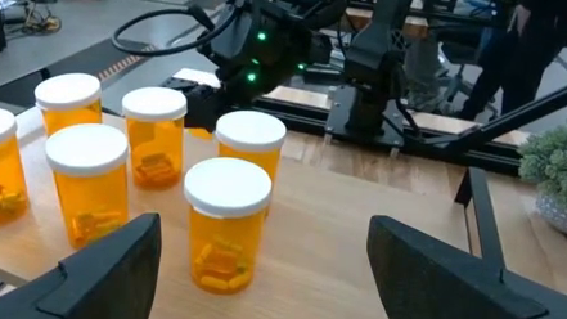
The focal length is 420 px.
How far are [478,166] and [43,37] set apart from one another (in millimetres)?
3660

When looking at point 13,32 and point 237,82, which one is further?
point 13,32

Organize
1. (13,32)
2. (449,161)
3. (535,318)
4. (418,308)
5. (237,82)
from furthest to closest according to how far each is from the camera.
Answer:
(13,32)
(449,161)
(237,82)
(418,308)
(535,318)

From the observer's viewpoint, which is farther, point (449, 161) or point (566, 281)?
point (449, 161)

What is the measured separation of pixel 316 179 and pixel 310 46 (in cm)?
18.6

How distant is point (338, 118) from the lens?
733mm

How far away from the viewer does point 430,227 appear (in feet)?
1.037

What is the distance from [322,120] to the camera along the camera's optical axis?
75.2 cm

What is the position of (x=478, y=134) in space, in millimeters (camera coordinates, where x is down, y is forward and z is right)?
(-39, 687, 302)

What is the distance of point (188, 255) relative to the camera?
254 millimetres

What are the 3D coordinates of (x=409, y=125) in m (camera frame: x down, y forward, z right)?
(-0.057, 0.728, 0.208)

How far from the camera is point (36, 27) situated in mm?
3346

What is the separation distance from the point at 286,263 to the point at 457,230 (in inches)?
5.31

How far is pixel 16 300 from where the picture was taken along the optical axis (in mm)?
58

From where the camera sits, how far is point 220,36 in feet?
1.487

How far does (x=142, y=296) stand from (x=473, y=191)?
274mm

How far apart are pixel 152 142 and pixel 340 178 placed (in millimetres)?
156

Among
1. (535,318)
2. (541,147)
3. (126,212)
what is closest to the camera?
(535,318)

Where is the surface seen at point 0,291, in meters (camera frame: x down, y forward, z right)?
(0.128, 0.370, -0.273)

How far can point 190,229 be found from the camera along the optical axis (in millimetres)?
220

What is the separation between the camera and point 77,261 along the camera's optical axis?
7.2cm

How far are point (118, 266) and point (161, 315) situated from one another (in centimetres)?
15.8
